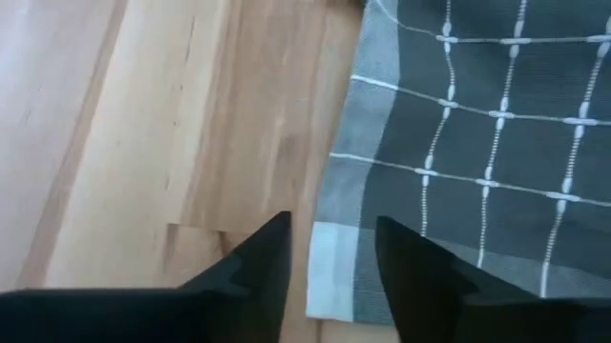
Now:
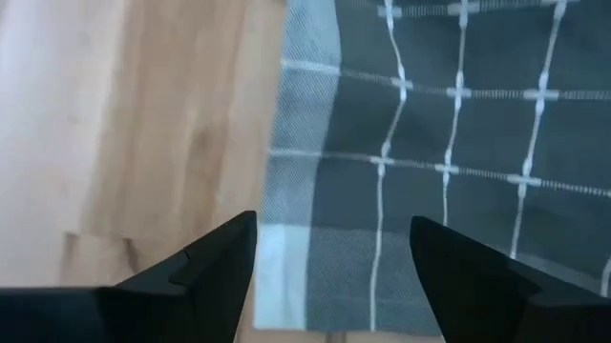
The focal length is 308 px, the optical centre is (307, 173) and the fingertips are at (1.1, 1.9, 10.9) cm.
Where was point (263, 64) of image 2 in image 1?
[338, 80]
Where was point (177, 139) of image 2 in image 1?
[265, 143]
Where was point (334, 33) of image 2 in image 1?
[396, 57]
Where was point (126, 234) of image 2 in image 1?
[220, 227]
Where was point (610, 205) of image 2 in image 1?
out of view
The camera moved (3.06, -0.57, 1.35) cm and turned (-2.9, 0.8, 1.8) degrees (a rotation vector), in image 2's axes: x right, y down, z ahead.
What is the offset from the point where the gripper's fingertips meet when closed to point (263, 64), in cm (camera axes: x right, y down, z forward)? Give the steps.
Same point in image 1: (338, 80)
Lens distortion: small
Corrected for the turn = (338, 80) rotated by (2.9, -0.8, -1.8) degrees = (331, 62)
Disparity in x = 331 - 263 = 68 px
Pixels from centre = 331 - 307 = 24 px
Depth = (focal length × move right - pixels from centre × move ahead) / disparity = (308 × 3.06 - 24 × 1.35) / 68 = (942.48 - 32.4) / 68 = 910.08 / 68 = 13.4 cm
Right of the camera = (x - centre x) × depth / focal length = (263 - 307) × 13.4 / 308 = -1.9 cm
Down from the camera = (y - centre y) × depth / focal length = (64 - 173) × 13.4 / 308 = -4.7 cm
From the fingertips = (right, down, depth) - fingertips = (-1.9, -4.7, 13.4) - (1.1, 1.9, 10.9) = (-3.0, -6.6, 2.5) cm
Between the fingers? no
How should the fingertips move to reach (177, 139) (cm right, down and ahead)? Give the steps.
Same point in image 1: (265, 143)
Lens distortion: small
Corrected for the turn = (265, 143) rotated by (2.9, -0.8, -1.8) degrees = (259, 129)
Disparity in x = 259 - 177 = 82 px
Pixels from centre = 259 - 307 = -48 px
Depth = (focal length × move right - pixels from centre × move ahead) / disparity = (308 × 3.06 - (-48) × 1.35) / 82 = (942.48 - (-64.8)) / 82 = 1007.28 / 82 = 12.3 cm
Right of the camera = (x - centre x) × depth / focal length = (177 - 307) × 12.3 / 308 = -5.2 cm
Down from the camera = (y - centre y) × depth / focal length = (139 - 173) × 12.3 / 308 = -1.4 cm
From the fingertips = (right, down, depth) - fingertips = (-5.2, -1.4, 12.3) - (1.1, 1.9, 10.9) = (-6.3, -3.3, 1.4) cm
Between the fingers? no
